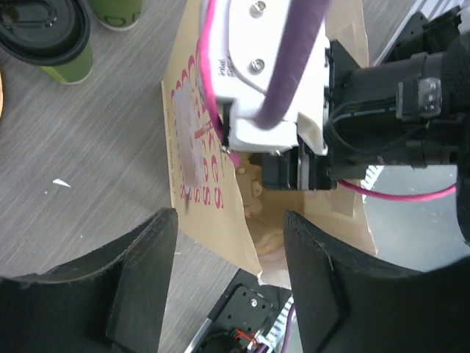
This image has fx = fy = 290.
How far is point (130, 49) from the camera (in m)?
0.41
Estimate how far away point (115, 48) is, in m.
0.40
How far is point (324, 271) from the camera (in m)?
0.08
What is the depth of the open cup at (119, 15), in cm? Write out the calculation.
Actual size ≈ 5.4 cm
Edges: (95, 15), (139, 15)
Size in the image = 139 - 95 = 44 px
Depth = focal length × actual size / size in the image = 290 × 5.4 / 44 = 35.6 cm
